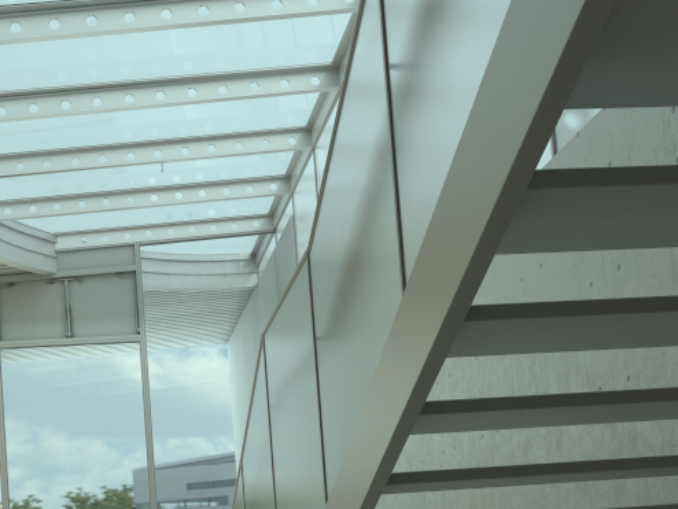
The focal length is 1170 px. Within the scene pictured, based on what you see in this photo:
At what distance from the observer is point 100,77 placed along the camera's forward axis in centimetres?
1128

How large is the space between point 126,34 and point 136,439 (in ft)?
22.2

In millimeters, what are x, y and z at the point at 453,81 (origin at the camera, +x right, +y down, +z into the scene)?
(242, -356, 2675)

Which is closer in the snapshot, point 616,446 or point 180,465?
point 616,446

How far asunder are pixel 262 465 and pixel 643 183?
4.14 m

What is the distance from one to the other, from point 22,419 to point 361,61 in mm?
12950

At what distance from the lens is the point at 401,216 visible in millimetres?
3141

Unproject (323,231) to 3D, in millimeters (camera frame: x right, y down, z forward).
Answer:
(-59, -72, 4265)

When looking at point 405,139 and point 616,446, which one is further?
point 616,446

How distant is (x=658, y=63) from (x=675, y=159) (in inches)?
112

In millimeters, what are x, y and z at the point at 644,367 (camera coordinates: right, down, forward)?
(1341, 505, 5249)

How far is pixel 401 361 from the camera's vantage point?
3.08m

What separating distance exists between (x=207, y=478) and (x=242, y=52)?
6578 millimetres

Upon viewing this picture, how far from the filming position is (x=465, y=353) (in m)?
3.26

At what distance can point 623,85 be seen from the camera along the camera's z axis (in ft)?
7.82

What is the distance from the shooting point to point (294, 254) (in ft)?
49.1

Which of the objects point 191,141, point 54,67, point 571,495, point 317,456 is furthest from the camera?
point 191,141

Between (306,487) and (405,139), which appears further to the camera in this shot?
(306,487)

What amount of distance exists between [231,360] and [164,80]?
219 inches

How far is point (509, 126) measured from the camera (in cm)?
226

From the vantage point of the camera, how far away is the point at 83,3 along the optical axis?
9783mm

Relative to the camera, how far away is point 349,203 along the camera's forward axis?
12.5 ft

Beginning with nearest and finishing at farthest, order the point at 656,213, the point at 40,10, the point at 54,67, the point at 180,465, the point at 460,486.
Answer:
the point at 656,213
the point at 460,486
the point at 40,10
the point at 54,67
the point at 180,465
